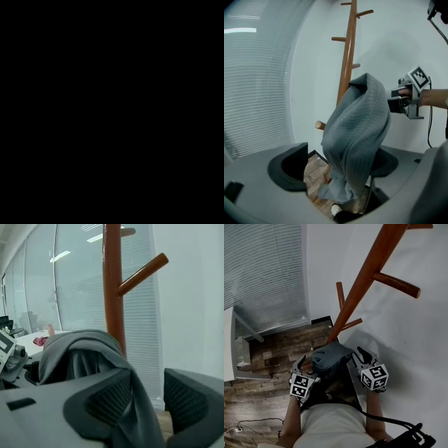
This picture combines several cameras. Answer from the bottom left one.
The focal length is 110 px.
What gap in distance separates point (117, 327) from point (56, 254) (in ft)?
4.223

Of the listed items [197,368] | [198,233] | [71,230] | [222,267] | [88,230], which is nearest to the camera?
[222,267]

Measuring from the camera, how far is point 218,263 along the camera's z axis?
20.5cm

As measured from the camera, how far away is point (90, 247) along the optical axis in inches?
29.75

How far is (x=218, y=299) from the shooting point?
0.873ft

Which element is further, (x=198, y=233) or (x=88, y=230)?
(x=88, y=230)

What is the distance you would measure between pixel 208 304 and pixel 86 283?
34.78 inches

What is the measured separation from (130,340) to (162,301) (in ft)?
1.249

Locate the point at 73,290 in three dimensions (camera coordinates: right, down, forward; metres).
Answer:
(-0.355, -0.389, 0.974)

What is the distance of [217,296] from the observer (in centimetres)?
26.9

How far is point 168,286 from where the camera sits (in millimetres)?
534

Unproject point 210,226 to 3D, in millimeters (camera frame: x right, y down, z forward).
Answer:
(318, -376, 169)

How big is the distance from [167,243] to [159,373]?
89.4 cm

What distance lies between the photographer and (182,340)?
1.944 ft

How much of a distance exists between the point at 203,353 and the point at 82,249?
1.209m

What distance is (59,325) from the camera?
124.3cm

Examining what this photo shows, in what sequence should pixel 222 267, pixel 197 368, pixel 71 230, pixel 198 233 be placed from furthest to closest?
pixel 71 230 > pixel 197 368 > pixel 198 233 > pixel 222 267

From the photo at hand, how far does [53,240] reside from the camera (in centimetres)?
97.9

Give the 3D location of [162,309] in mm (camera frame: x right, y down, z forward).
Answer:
(293, -154, 597)

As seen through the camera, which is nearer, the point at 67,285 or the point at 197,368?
the point at 197,368

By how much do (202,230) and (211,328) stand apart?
0.507m

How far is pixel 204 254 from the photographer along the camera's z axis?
0.329 m

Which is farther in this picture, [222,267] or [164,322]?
[164,322]
